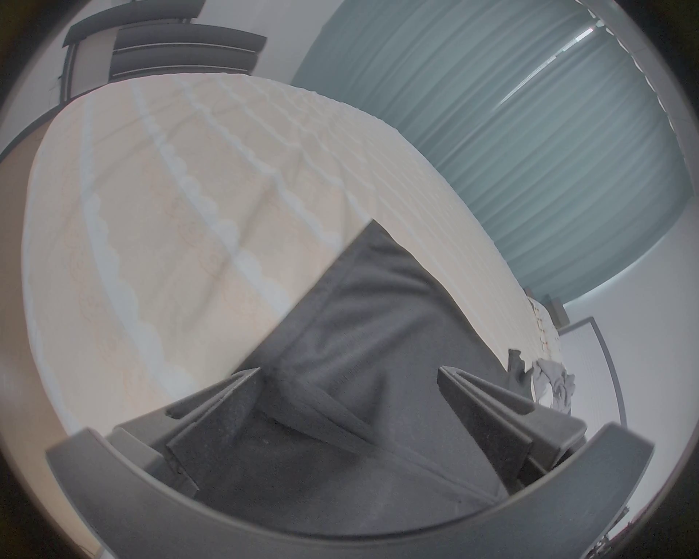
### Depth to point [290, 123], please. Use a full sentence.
Relative to the camera, point [290, 123] sits at a depth of 249 millimeters.

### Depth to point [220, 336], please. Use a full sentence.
Relative to the camera, point [220, 336] sits at a depth of 90 millimeters.

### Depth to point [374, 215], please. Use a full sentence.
Relative to the camera, point [374, 215] sits at a depth of 238 millimeters.

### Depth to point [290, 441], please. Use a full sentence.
Relative to the camera, point [290, 441] sits at a depth of 79 millimeters.

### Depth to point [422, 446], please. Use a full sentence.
Relative to the camera, point [422, 446] sits at a depth of 117 millimeters.

